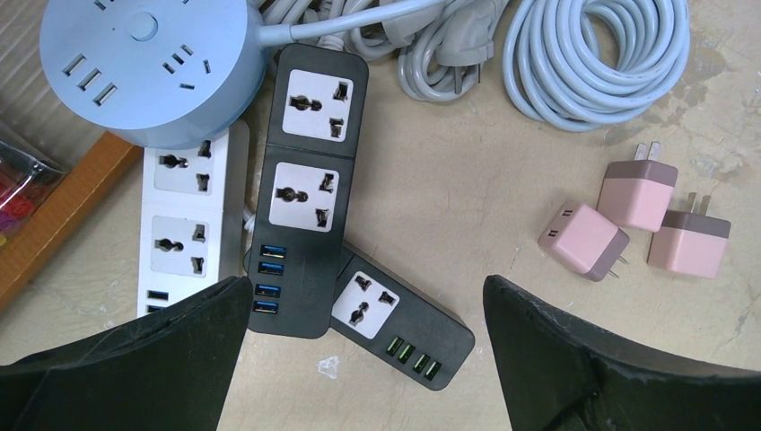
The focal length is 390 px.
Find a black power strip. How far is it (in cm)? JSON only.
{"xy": [320, 83], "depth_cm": 20.6}
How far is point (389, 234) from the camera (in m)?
0.28
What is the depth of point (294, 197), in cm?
21.1
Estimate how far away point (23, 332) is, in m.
0.26
